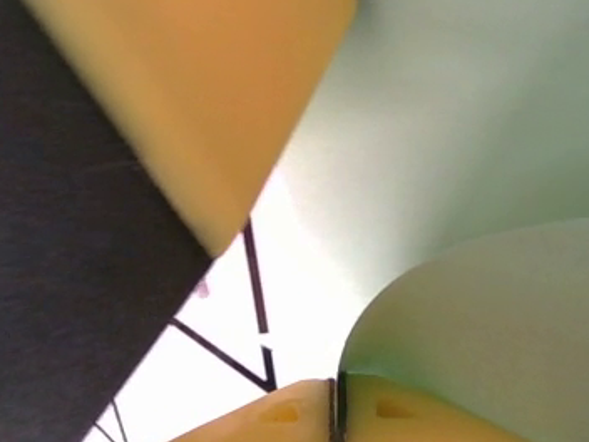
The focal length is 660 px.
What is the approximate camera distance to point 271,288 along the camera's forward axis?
13.2 cm

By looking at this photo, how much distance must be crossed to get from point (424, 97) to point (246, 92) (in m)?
0.03

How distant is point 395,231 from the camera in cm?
9.8

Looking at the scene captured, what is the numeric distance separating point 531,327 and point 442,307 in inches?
0.45

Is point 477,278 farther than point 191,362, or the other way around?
point 191,362

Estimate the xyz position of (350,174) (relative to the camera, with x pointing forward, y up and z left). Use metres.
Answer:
(0.100, 0.007, -0.009)

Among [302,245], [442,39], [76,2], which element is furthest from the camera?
[302,245]

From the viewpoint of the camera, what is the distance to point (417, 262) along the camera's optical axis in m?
0.10

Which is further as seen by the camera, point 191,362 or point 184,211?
point 191,362

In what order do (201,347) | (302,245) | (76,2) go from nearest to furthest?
1. (76,2)
2. (302,245)
3. (201,347)

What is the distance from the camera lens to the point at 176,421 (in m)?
0.21

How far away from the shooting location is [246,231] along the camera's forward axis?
13.0 cm

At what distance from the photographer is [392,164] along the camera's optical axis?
9.3 cm

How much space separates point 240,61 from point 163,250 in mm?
20

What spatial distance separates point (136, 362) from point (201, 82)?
1.09 inches

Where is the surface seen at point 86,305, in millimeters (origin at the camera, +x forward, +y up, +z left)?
(62, -8, 19)

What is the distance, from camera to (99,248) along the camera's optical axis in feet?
0.20

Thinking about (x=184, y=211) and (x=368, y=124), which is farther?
(x=368, y=124)

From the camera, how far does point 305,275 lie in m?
0.12

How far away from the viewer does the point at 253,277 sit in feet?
0.45

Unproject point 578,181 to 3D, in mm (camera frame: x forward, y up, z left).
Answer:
(73, 4, -32)

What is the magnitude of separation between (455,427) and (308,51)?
0.148 feet

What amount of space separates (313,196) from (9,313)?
0.06 meters
